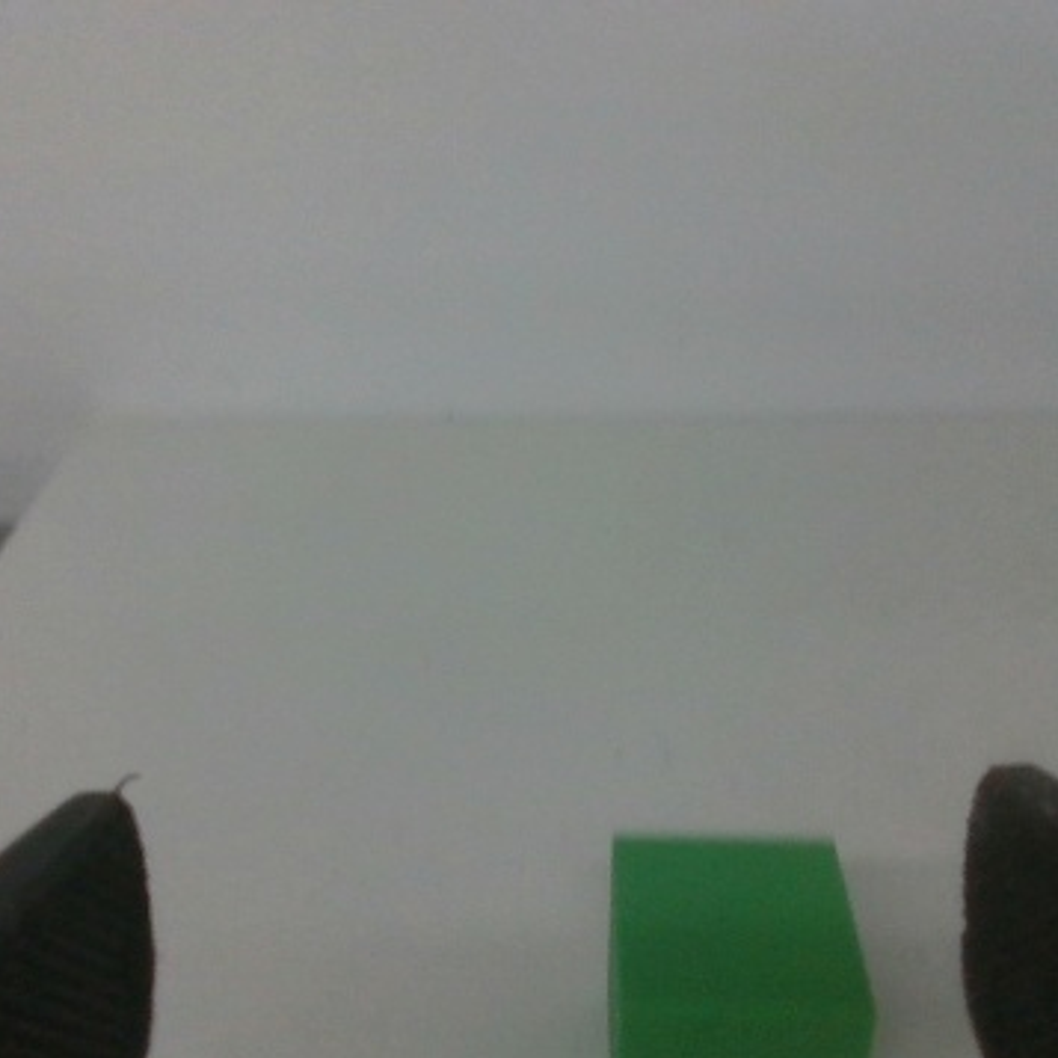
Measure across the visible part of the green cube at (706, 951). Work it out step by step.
True size ≈ 5.2 cm
Edge pixels: (611, 951), (857, 951)
Apparent size = 857 - 611 = 246 px
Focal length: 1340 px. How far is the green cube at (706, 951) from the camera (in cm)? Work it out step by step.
Depth = focal length × true size / apparent size = 1340 × 5.2 / 246 = 28.3 cm
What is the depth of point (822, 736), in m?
0.43
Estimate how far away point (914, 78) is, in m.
0.58
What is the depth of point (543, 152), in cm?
59.2
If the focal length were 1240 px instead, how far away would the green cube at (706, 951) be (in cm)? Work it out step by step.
Depth = focal length × true size / apparent size = 1240 × 5.2 / 246 = 26.2 cm
